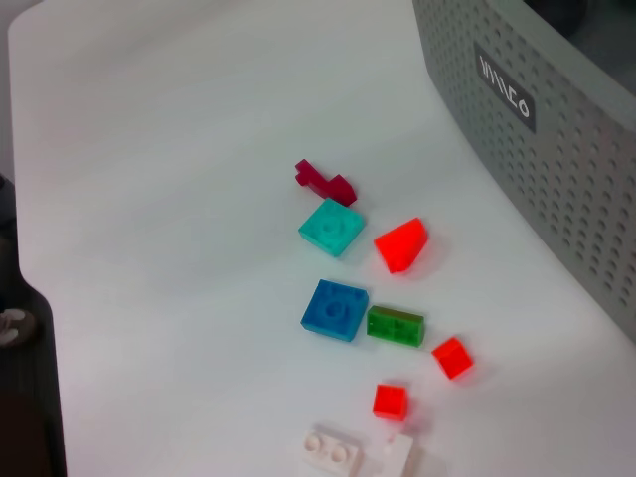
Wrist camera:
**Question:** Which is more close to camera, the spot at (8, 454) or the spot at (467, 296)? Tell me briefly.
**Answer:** Should be the spot at (467, 296).

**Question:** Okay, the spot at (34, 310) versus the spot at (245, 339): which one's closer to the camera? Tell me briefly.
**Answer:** The nearer one is the spot at (245, 339).

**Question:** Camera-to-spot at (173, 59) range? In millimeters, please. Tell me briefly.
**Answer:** 569 millimetres, roughly.

